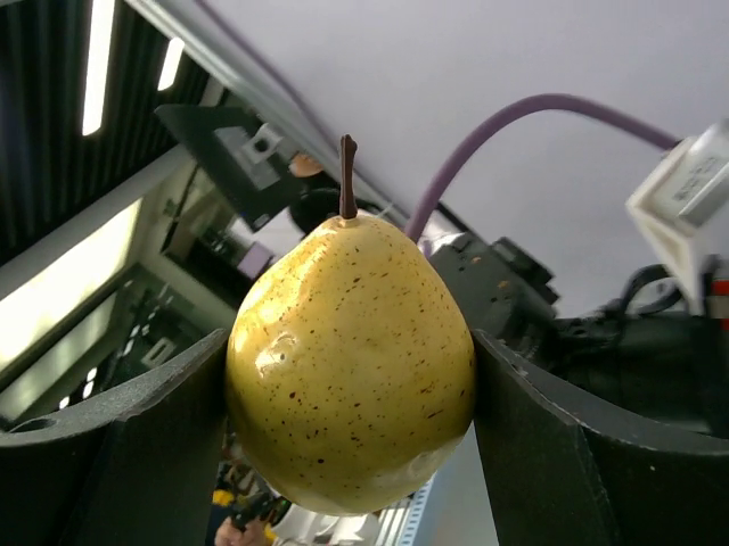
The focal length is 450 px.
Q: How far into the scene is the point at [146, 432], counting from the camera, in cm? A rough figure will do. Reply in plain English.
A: The point at [146, 432] sits 8 cm from the camera.
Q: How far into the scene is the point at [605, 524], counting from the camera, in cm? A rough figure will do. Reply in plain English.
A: The point at [605, 524] sits 7 cm from the camera.
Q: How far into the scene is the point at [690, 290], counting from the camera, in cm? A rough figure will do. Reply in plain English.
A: The point at [690, 290] sits 18 cm from the camera.
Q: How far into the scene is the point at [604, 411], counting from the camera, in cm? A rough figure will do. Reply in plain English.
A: The point at [604, 411] sits 8 cm from the camera.
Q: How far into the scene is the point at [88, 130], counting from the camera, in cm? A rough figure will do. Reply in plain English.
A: The point at [88, 130] sits 342 cm from the camera.
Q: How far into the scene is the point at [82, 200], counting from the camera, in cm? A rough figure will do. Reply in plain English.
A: The point at [82, 200] sits 384 cm from the camera.
